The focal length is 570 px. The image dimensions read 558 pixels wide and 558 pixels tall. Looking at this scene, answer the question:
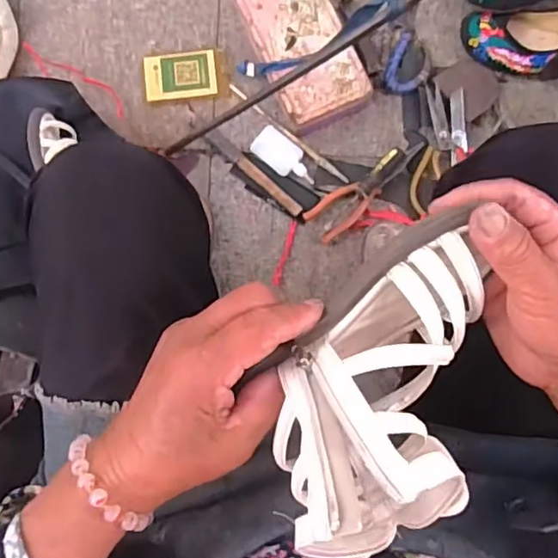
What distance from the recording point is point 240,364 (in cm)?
26.1

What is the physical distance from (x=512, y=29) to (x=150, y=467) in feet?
2.498

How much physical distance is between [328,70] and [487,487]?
0.567 m

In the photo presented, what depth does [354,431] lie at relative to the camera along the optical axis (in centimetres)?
25.0

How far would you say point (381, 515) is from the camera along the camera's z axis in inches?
11.13

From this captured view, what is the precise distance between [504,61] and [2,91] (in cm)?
63.6

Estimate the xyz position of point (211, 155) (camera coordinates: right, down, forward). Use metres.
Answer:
(-0.089, -0.167, 0.772)

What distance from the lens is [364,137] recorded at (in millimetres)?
775

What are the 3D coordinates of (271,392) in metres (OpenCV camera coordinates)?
(-0.003, 0.057, 0.282)

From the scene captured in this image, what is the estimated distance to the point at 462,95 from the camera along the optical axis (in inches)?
29.63

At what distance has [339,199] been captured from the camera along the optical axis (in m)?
0.747

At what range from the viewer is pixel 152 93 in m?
0.779

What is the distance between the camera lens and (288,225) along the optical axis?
0.763 meters

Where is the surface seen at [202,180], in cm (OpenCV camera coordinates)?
(-10.1, -13.2, 76.8)

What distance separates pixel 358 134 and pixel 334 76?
8.3 cm

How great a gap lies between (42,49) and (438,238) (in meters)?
0.703

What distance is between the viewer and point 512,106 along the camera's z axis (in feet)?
2.506

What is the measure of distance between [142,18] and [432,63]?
1.312 feet
